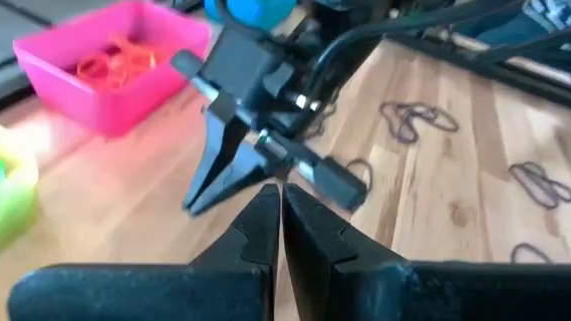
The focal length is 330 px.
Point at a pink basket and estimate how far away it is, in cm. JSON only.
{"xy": [108, 110], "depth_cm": 30.5}
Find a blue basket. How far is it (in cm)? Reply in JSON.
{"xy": [263, 6], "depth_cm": 50.9}
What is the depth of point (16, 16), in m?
2.019
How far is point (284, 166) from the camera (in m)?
0.227
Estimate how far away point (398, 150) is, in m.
0.415
